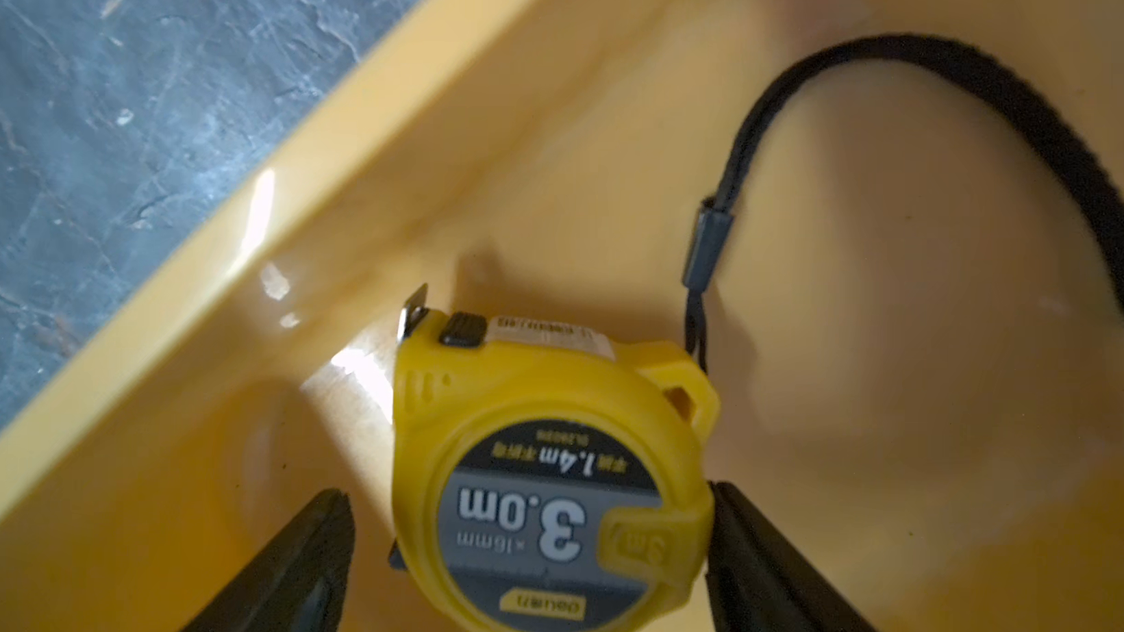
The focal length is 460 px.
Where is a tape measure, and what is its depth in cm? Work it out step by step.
Position in the image: (553, 503)
Opposite edges: (396, 448), (712, 521)
Size in the image = √((712 - 396)² + (521 - 448)²) = 324 px
Actual size ≈ 5.7 cm
Distance from the camera = focal length · actual size / size in the image = 460 · 5.7 / 324 = 8.1 cm
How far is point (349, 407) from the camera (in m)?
0.12
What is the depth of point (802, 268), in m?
0.10
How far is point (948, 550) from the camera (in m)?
0.12
